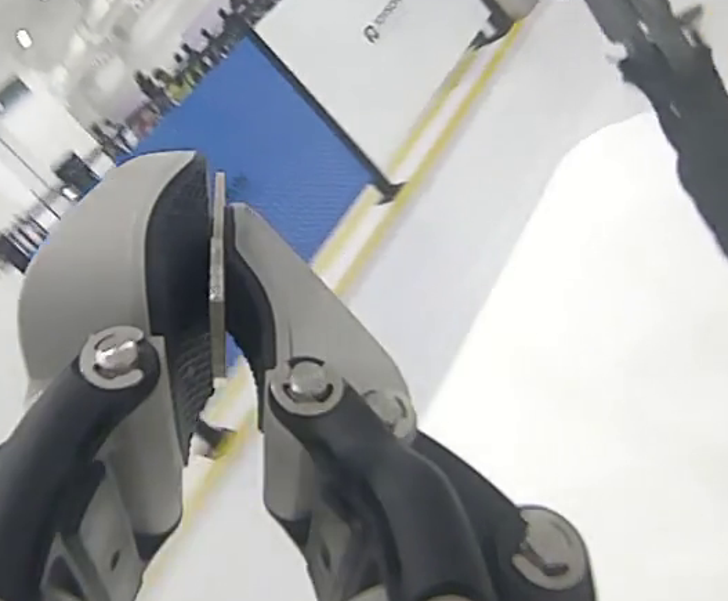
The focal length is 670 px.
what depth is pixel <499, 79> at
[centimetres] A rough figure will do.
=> Pixel <499, 79> sits about 327 centimetres away.
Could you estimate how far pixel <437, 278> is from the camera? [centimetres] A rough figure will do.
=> It's 241 centimetres away.
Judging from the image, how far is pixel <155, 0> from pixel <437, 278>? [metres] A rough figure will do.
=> Estimated: 4.98 metres.
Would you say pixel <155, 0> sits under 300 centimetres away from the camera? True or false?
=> False
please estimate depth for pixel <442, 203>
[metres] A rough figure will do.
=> 2.78 metres.
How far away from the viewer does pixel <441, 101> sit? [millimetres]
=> It's roughly 3622 millimetres from the lens.
